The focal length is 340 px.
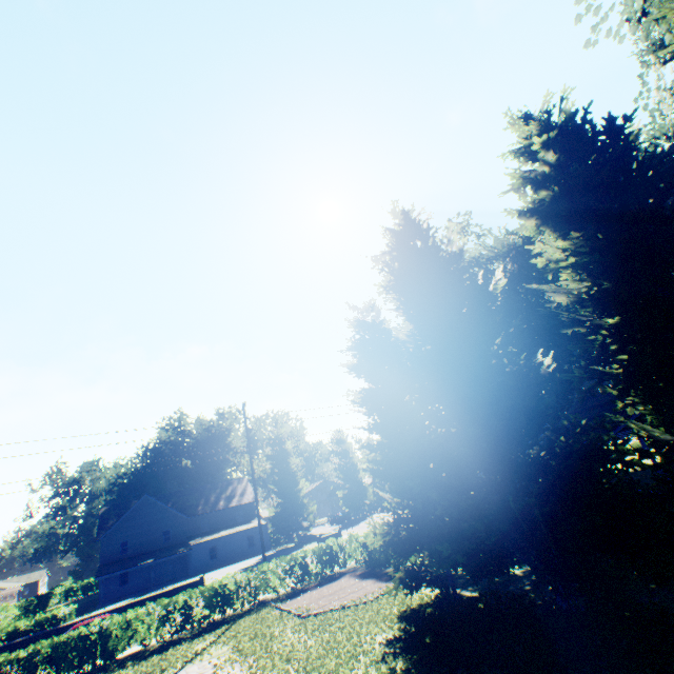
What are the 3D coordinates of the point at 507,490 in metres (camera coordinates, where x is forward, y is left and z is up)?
(9.74, -4.92, -4.43)

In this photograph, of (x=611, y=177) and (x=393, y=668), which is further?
(x=393, y=668)

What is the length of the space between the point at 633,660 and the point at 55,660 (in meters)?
20.7

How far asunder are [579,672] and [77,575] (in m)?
103

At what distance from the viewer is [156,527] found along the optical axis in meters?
46.8

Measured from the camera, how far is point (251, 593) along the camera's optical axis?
1848 centimetres

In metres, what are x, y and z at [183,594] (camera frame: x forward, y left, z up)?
(17.23, 7.84, -13.17)

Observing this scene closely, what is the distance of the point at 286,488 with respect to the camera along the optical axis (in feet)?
155

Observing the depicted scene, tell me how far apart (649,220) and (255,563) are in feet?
141

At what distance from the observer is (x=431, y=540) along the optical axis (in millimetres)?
12531

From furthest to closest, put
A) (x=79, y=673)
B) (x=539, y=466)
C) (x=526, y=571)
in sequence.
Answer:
(x=79, y=673) → (x=526, y=571) → (x=539, y=466)

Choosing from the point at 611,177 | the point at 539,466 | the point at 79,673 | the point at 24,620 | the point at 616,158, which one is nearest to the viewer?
the point at 611,177

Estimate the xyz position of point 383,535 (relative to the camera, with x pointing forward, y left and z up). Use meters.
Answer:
(12.53, -1.74, -7.38)

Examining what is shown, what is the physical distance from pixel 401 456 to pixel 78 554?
9774 cm

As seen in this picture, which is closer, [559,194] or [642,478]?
[559,194]

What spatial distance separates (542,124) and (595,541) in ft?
35.6

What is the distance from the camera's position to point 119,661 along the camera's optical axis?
15133mm

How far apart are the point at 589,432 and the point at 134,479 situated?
71230mm

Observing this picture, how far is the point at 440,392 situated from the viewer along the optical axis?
1103 centimetres

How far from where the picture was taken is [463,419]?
10703 millimetres

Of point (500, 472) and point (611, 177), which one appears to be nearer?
point (611, 177)

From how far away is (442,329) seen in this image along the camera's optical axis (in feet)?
36.6

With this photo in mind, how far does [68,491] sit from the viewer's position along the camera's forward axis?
251ft
